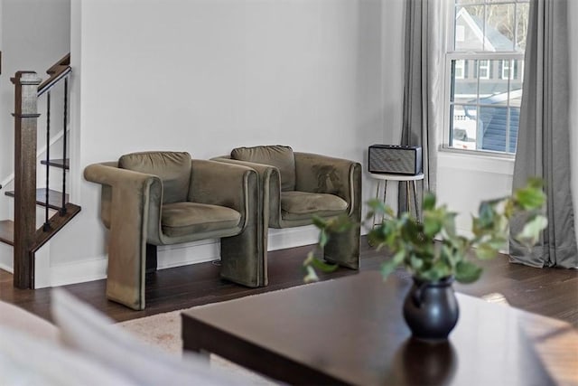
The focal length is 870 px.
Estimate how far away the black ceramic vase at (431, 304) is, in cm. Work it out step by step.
Edge pixels: (441, 278), (441, 339)
Real size ≈ 18.2 cm
Size in pixels = 339 - 278 = 61 px
Depth = focal length · real size / size in pixels = 870 · 18.2 / 61 = 259.6 cm
